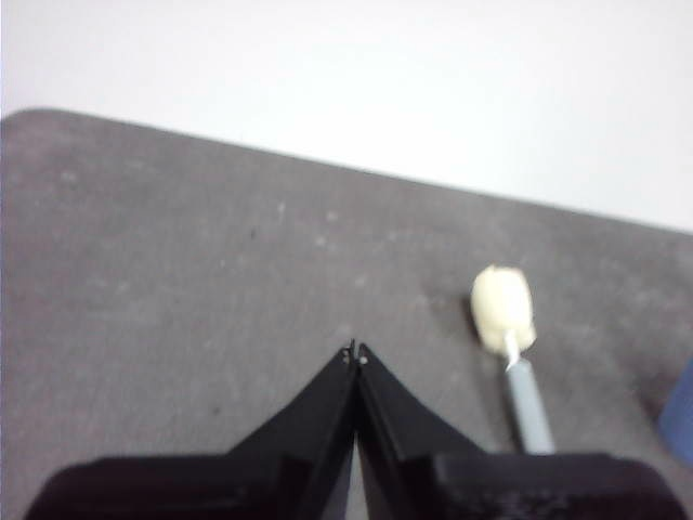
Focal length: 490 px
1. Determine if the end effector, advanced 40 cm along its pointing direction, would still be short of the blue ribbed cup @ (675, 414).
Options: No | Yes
No
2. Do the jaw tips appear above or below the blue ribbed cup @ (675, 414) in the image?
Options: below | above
above
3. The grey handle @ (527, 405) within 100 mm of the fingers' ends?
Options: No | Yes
No
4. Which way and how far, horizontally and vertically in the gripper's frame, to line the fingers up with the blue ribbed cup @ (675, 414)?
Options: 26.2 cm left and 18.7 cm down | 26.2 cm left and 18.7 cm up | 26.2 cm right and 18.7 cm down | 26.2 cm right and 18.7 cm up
26.2 cm right and 18.7 cm down
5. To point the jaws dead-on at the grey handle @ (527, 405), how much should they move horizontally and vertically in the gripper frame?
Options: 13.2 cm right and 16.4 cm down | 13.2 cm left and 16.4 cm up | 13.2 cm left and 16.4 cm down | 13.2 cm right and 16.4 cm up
13.2 cm right and 16.4 cm down
